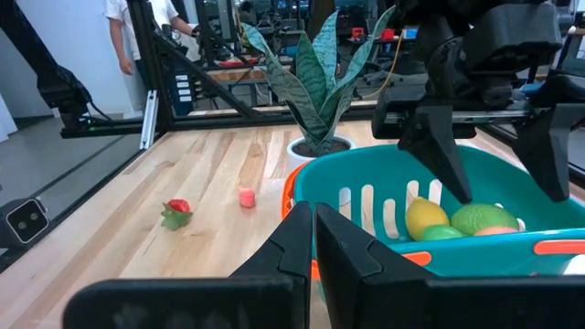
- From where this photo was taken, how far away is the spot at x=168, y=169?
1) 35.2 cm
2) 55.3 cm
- 2
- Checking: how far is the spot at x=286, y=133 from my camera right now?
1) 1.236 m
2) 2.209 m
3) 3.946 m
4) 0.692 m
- 4
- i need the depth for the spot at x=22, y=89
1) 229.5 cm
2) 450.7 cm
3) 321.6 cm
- 3
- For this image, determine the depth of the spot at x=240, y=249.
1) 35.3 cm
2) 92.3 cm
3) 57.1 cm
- 1
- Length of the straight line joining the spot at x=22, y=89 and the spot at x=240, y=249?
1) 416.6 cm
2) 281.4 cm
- 1
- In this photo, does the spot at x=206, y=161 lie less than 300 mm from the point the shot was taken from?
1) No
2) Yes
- 1
